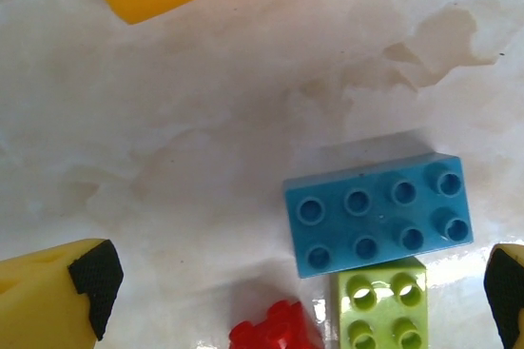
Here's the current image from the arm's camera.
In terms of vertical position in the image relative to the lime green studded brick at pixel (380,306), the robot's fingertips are further up.
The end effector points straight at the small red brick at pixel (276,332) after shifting 0.8 cm left and 4.6 cm down.
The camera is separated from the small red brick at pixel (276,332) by 12.5 cm.
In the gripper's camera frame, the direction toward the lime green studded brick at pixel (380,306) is down.
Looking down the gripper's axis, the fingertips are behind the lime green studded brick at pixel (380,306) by 2.0 cm.
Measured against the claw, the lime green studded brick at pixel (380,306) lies right.
